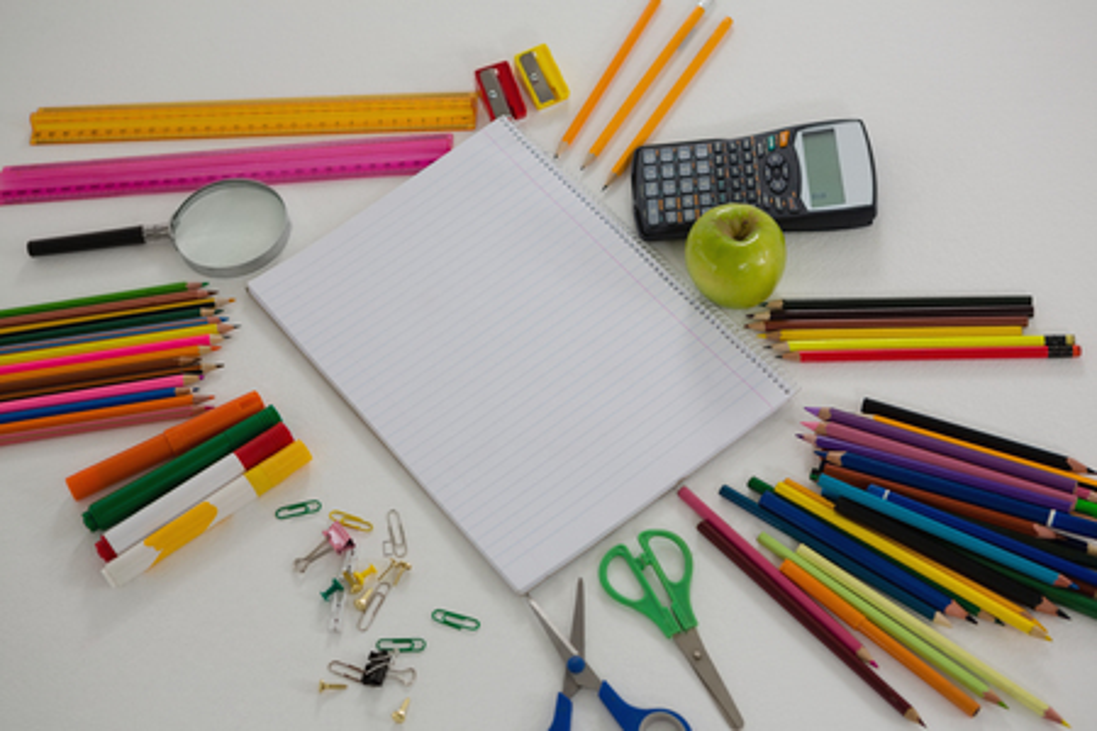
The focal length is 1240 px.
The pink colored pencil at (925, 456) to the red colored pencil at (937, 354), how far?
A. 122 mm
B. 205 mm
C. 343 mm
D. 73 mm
D.

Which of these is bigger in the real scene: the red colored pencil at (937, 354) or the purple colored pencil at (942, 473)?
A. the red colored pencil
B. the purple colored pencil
A.

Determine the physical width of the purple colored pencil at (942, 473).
6 mm

